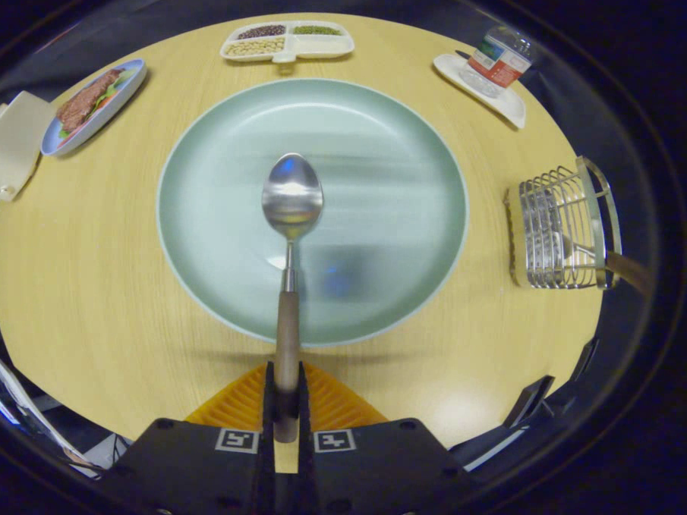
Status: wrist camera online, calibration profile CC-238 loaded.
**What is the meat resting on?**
A blue plate

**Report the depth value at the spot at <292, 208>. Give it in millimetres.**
Along the camera's viewing axis, the spot at <292, 208> is 143 millimeters out.

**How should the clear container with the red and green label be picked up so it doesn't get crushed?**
Gently, with a light grip

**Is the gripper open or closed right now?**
Closed

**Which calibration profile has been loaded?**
The loaded calibration profile is CC-238.

